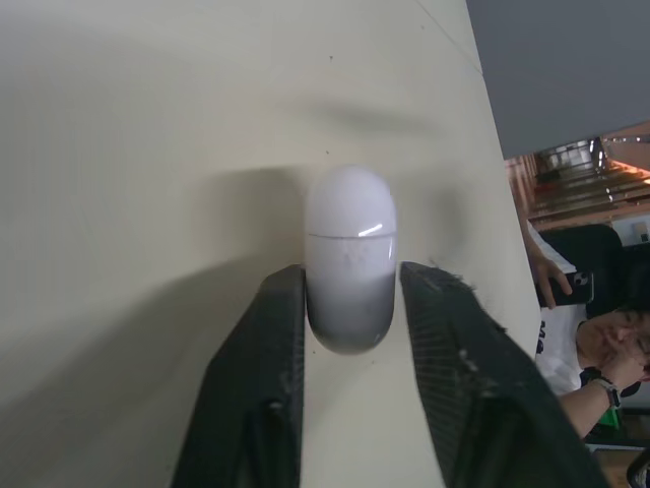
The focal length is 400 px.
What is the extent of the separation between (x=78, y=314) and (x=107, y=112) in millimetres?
40

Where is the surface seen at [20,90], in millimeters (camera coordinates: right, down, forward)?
(-53, -26, 69)

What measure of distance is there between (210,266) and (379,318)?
0.136 ft

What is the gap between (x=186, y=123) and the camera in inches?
3.85

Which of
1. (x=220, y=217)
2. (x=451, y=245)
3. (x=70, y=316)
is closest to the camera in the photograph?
(x=70, y=316)

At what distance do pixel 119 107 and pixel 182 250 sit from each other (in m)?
0.03

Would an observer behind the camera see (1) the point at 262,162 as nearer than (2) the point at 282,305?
No

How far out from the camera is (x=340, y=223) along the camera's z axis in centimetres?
8.3

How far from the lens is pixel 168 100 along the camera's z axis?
0.09m

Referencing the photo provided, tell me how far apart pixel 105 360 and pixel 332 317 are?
4.5 centimetres

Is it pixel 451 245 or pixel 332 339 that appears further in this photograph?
pixel 451 245

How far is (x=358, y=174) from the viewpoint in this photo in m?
0.09

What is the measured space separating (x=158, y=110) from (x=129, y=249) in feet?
0.11

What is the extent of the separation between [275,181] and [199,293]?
0.04m

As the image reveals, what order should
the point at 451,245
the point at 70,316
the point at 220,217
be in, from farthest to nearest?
the point at 451,245 > the point at 220,217 > the point at 70,316

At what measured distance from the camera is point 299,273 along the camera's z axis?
8.5 cm

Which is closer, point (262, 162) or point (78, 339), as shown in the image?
point (78, 339)

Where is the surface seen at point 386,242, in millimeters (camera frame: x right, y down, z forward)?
(13, 0, 85)

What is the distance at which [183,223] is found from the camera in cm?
9.0

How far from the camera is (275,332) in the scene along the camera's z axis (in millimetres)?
68

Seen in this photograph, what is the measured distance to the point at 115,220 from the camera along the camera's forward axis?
80mm

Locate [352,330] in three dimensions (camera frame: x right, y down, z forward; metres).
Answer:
(0.006, 0.019, 0.086)

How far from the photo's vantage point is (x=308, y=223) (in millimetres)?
88
